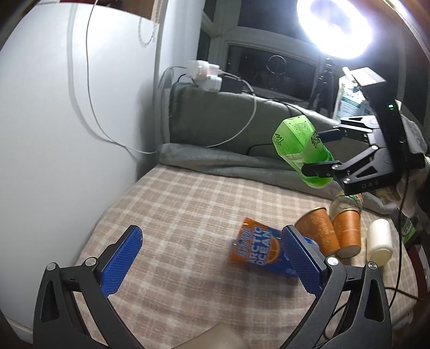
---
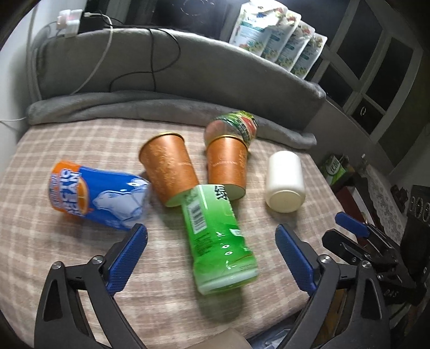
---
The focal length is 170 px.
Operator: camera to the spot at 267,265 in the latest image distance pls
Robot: 197 mm
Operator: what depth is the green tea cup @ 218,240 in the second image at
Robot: 144 mm
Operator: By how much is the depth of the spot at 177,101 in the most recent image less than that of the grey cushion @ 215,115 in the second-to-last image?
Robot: 65 mm
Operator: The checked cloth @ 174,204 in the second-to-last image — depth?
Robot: 307 mm
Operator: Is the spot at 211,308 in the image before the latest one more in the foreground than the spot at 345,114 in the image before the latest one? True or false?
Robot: True
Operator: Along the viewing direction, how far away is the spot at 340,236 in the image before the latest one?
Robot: 229 mm
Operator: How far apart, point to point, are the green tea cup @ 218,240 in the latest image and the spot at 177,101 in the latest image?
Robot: 289 mm
